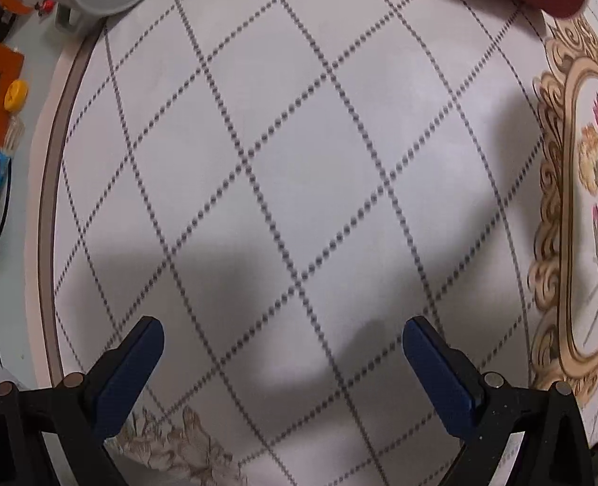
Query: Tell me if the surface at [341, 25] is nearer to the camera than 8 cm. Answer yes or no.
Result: no
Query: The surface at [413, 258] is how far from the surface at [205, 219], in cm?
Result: 10.1
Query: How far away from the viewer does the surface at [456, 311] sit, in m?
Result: 0.130
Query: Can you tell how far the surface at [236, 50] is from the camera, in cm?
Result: 12.6
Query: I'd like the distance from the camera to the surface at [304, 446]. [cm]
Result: 14.1
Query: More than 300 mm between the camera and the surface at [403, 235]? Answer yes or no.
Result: no
